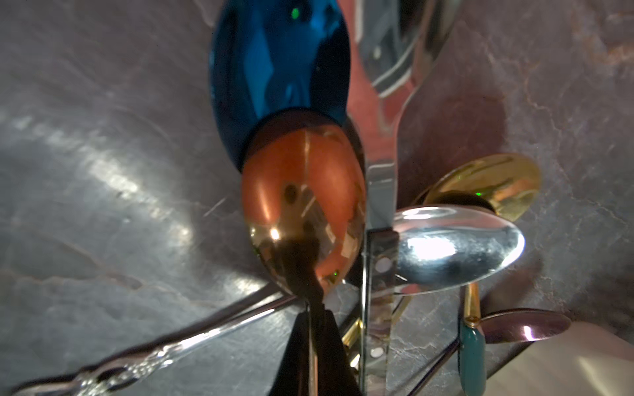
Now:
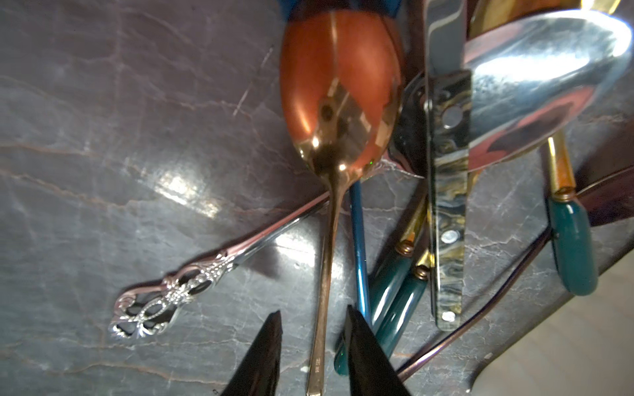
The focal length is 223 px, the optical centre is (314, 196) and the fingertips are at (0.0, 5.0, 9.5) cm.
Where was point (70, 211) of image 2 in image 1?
out of view
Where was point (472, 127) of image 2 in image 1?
[398, 273]
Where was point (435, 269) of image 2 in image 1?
[363, 376]
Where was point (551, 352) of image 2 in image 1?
out of view
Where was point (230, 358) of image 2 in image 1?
out of view
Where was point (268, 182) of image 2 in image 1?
[223, 278]
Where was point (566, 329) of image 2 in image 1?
out of view
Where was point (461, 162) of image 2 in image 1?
[389, 296]
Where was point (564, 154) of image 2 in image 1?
[475, 292]
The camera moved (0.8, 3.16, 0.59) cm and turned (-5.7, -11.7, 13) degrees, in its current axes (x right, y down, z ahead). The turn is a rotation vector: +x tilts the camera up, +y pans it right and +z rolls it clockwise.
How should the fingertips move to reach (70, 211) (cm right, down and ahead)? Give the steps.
Match in image 1: out of view, so can't triangulate
Depth ≈ 8.2 cm
Right of the camera = (x − centre x) × depth ÷ focal length = (70 − 314) × 8.2 ÷ 223 = -9.0 cm
Down from the camera = (y − centre y) × depth ÷ focal length = (211 − 196) × 8.2 ÷ 223 = 0.6 cm
Offset = (right, down, depth) − fingertips = (-9.0, 0.6, 8.2) − (0.0, 5.0, 9.5) = (-9.0, -4.4, -1.3) cm
Between the fingers? no
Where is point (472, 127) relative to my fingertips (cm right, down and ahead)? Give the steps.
Match in image 1: (398, 273)
Lens distortion: small, but non-square pixels can throw off triangulation
Depth ≈ 7.7 cm
Right of the camera ≈ 5.4 cm
Down from the camera ≈ -2.2 cm
Offset = (right, down, depth) − fingertips = (5.4, -2.2, 7.7) − (0.0, 5.0, 9.5) = (5.4, -7.2, -1.8) cm
Between the fingers? no
